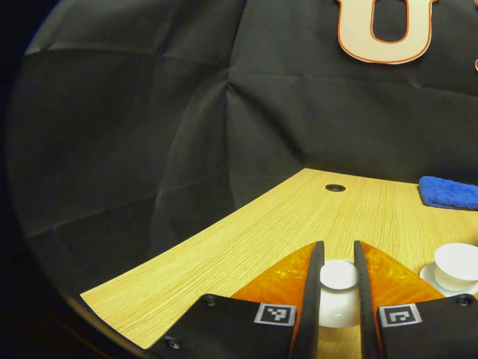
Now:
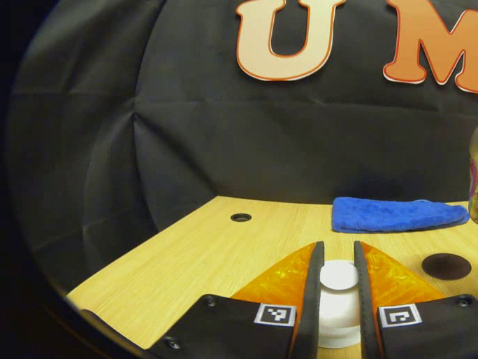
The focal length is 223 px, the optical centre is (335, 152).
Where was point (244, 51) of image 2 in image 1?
[346, 34]
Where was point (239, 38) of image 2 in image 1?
[339, 22]
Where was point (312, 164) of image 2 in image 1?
[407, 144]
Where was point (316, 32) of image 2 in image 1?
[416, 23]
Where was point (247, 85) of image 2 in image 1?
[347, 65]
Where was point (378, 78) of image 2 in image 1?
[471, 70]
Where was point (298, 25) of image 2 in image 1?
[398, 15]
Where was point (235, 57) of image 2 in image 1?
[336, 39]
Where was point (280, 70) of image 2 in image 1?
[383, 54]
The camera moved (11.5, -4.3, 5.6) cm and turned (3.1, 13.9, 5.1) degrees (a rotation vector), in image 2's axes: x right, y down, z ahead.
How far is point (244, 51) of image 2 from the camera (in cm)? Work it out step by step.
In image 1: (346, 34)
Lens distortion: too large to triangulate
Depth: about 54.7 cm
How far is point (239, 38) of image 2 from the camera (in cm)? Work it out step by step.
In image 1: (339, 22)
Lens distortion: too large to triangulate
Depth: about 53.8 cm
